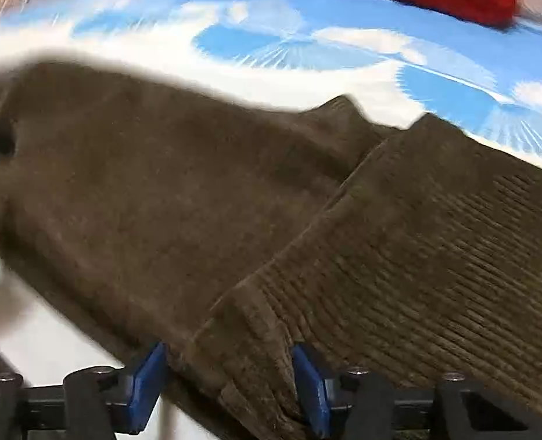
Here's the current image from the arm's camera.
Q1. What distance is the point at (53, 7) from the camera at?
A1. ~88.4 centimeters

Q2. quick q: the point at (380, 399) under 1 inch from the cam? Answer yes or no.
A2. no

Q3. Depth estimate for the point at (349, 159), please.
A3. ~30.9 centimeters

